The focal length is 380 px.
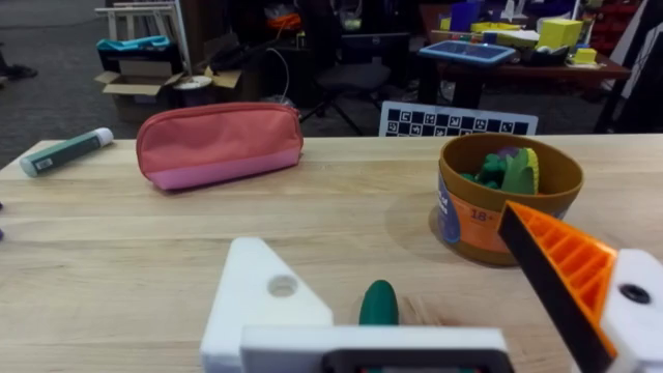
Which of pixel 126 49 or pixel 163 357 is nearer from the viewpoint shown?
pixel 163 357

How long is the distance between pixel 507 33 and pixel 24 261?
1815 millimetres

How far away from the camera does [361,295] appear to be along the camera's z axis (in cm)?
37.3

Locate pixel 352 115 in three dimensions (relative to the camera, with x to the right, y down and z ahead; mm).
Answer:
(192, -593, 2987)

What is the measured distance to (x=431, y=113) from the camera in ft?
5.337

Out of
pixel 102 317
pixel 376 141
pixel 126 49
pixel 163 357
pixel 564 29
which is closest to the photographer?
pixel 163 357

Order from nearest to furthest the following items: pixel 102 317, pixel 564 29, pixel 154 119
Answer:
pixel 102 317
pixel 154 119
pixel 564 29

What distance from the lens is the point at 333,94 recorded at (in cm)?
263.3

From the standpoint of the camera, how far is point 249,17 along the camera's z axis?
364.4 centimetres

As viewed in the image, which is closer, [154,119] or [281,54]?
[154,119]

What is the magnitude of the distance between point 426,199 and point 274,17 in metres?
3.747

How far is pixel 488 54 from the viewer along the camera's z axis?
4.759 feet

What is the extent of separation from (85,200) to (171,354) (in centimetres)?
28.9

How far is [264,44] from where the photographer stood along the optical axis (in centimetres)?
336.2

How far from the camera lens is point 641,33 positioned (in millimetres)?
2233

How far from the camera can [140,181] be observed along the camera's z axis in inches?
21.32

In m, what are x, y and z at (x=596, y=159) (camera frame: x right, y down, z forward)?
(0.428, -0.050, 0.602)

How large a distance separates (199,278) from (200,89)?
278.0 centimetres

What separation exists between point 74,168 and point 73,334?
32.4 centimetres

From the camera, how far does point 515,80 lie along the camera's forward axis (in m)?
1.435

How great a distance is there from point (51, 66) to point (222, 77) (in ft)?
8.430

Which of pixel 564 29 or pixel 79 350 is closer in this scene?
pixel 79 350

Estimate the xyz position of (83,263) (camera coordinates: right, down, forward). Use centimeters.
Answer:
(-26.3, 7.9, 40.5)
